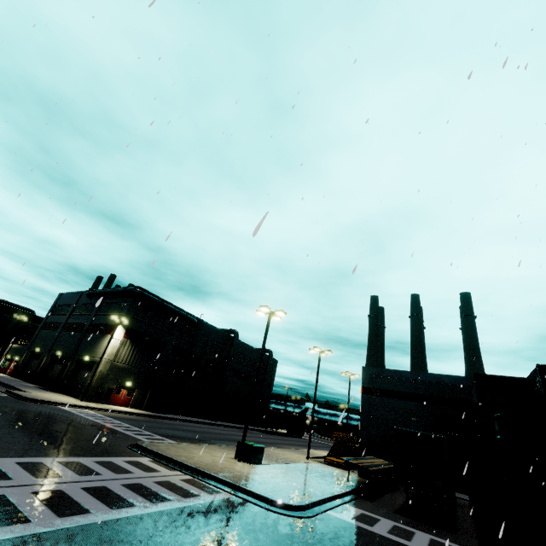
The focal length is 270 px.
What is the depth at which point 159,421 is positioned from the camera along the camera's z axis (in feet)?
101

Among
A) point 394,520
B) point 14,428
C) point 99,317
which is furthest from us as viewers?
point 99,317

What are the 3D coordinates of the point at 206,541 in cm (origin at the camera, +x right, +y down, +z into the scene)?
(-172, 696, 709)

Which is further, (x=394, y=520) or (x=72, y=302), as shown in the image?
(x=72, y=302)

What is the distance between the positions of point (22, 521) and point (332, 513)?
11039 mm

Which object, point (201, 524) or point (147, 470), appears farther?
point (147, 470)

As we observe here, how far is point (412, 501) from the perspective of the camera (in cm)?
1833

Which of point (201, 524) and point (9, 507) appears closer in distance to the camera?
point (9, 507)

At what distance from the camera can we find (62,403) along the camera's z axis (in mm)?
25891

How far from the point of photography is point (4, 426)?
45.9ft

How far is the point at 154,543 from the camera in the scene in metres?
6.43

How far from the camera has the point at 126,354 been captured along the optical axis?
36.1 m

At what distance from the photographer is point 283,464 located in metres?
19.5

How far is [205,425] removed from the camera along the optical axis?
39.0m

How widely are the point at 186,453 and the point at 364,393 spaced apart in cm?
2578

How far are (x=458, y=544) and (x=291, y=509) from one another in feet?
24.4

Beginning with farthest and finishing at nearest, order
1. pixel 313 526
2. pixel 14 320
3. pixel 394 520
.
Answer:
pixel 14 320 > pixel 394 520 > pixel 313 526

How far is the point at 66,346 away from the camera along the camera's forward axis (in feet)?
132

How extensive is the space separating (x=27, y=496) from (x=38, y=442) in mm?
6891

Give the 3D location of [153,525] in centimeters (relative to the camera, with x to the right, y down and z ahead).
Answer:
(-317, 673, 726)

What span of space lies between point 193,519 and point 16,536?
4.31 meters

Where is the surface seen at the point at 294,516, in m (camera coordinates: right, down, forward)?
(0.81, 9.10, 10.20)

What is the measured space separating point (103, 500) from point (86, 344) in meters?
36.3
